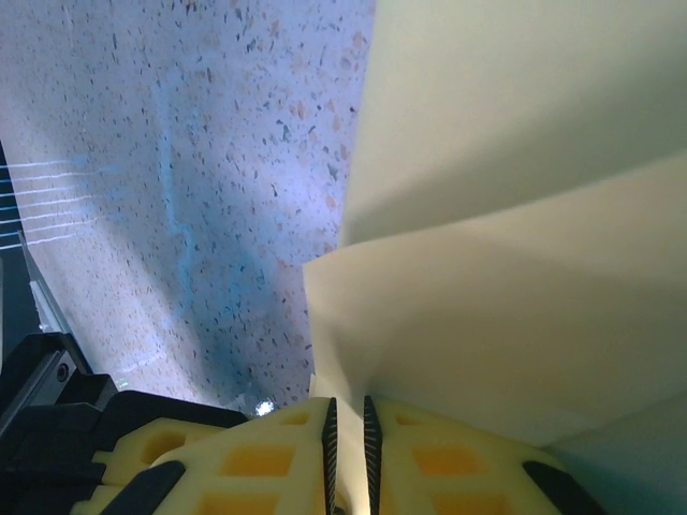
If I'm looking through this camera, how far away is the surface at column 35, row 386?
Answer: 12.4 cm or so.
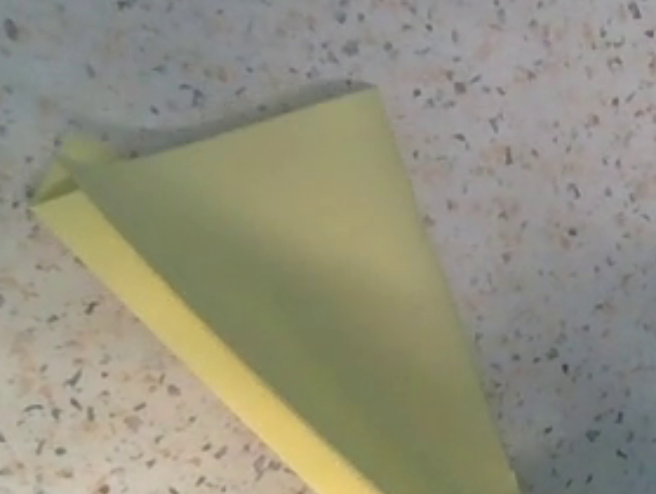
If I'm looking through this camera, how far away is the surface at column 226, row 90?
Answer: 19.6 cm or so.
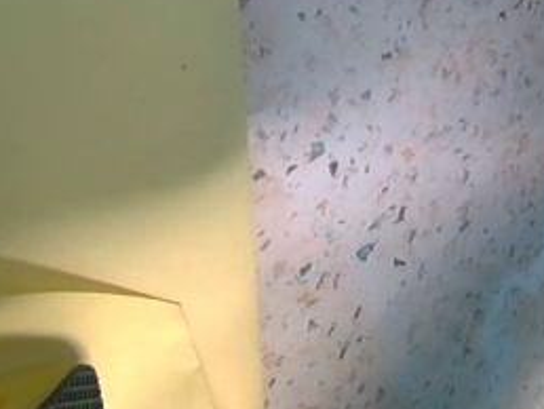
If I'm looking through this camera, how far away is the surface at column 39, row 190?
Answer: 8.9 cm or so.
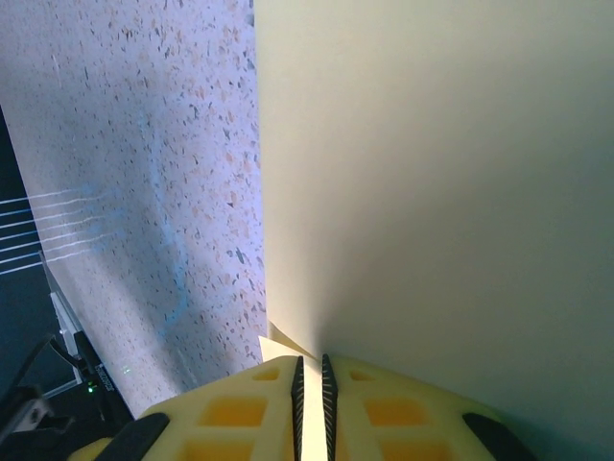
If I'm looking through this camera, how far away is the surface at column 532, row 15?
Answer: 4.5 cm or so.
